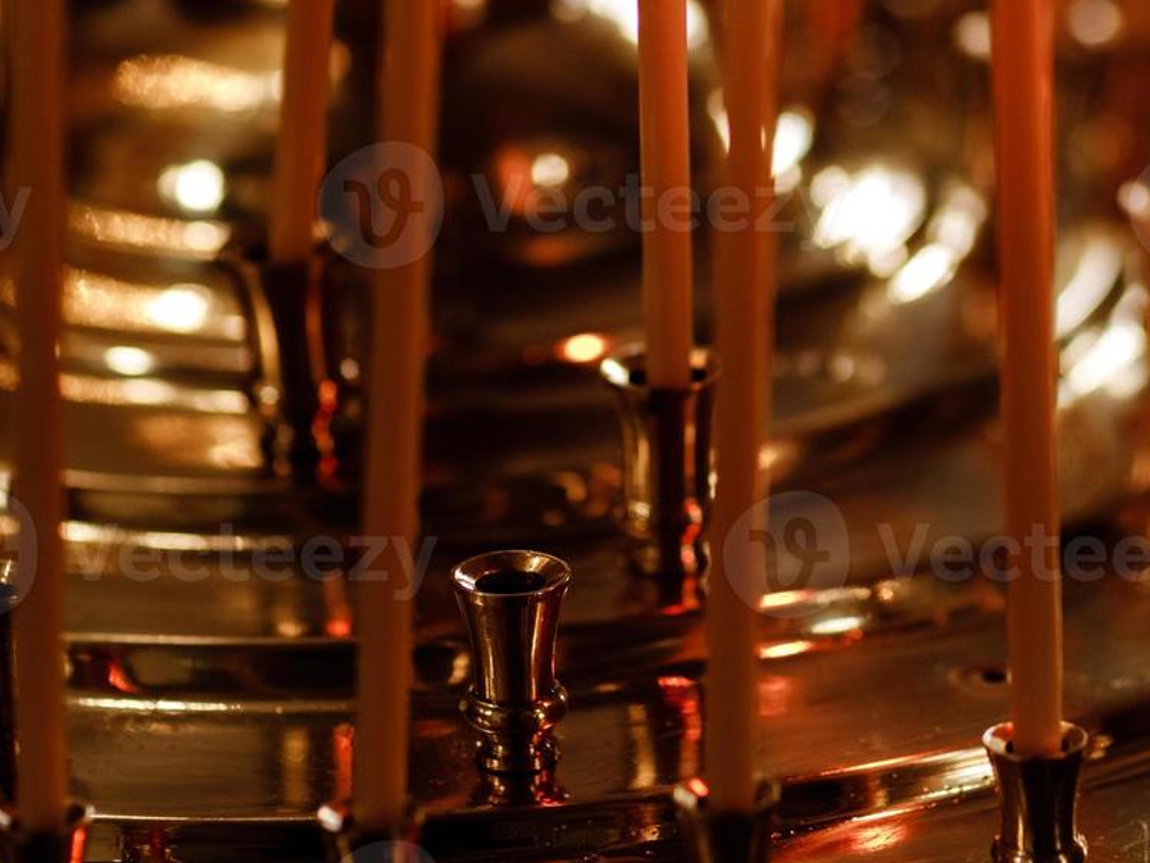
i wonder if the candle holder located at 295,362 is wider than 3cm
True or false? false
Along whichever side is longest, how long is the candle holder located at 295,362, in centimeters? I'd say 3.8cm.
How far does the camera sit from the candle holder located at 295,362, in centimeters? 57.5cm, roughly.
